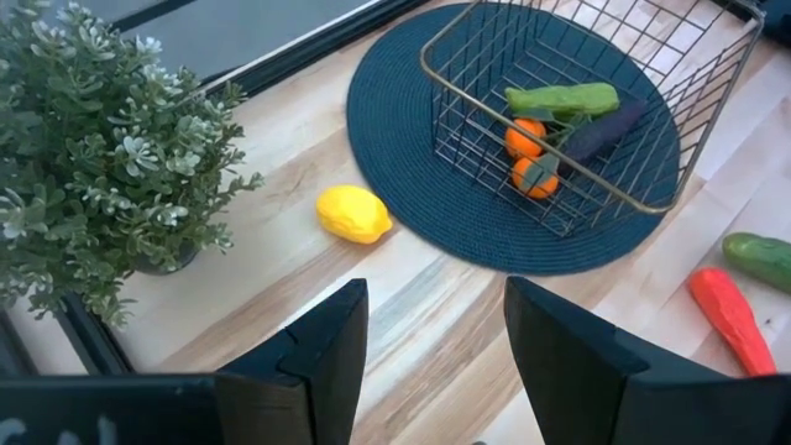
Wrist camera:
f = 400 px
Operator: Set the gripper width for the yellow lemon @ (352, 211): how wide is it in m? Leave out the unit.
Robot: 0.047
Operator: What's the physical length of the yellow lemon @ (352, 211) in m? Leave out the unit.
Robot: 0.069
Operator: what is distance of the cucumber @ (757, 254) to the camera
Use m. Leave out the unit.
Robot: 0.368
